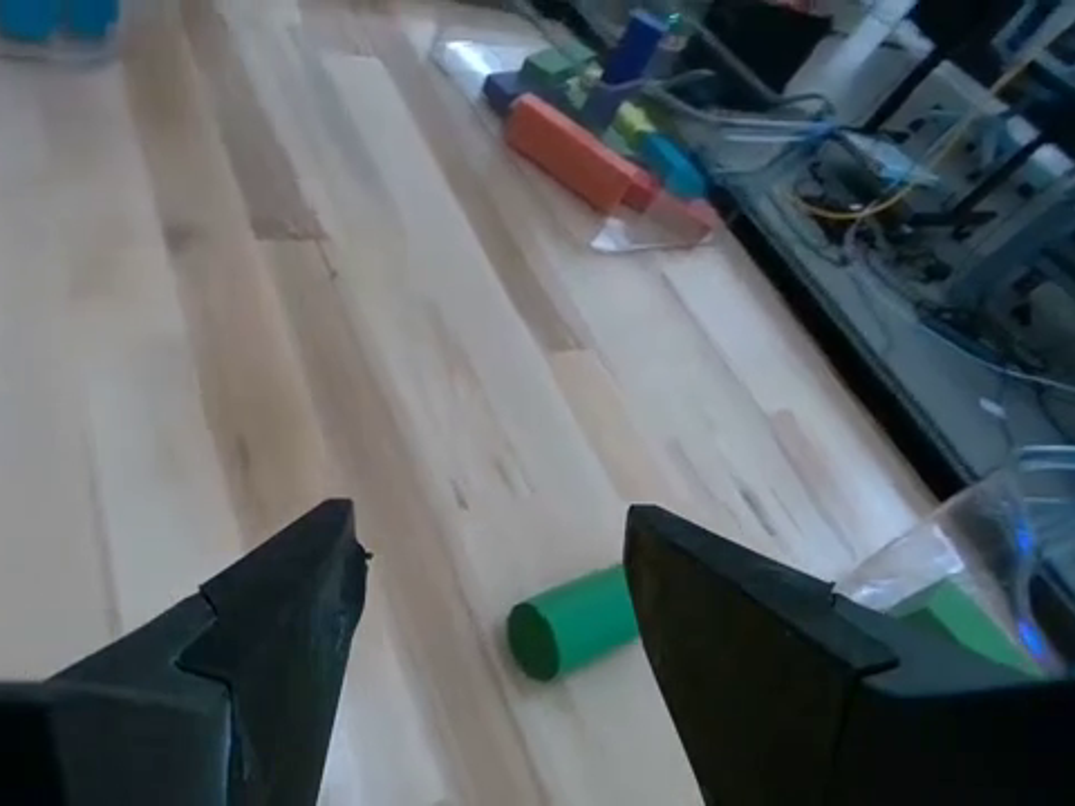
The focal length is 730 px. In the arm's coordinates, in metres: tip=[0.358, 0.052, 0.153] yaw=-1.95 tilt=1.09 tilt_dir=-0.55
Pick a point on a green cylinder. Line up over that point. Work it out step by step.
Green cylinder: pixel (572, 621)
Where the gripper would land: (309, 781)
Gap right in the image: about 0.085 m
Gap up in the image: about 0.052 m
Image right, in the arm's axes = (cos(yaw), sin(yaw)) = (cos(-1.95), sin(-1.95)) = (-0.370, -0.929)
Image up, in the arm's axes = (-sin(yaw), cos(yaw)) = (0.929, -0.370)
Move = gap right * image right + gap up * image up = 0.085 * (-0.370, -0.929) + 0.052 * (0.929, -0.370) = (0.017, -0.098) m
Target = tip + move = (0.358, 0.052) + (0.017, -0.098) = (0.375, -0.046) m
Distance to move = sqrt(0.017^2 + (-0.098)^2) = 0.099 m
Lined up before the move (within 0.02 m)? 0.099 >= 0.02, so no
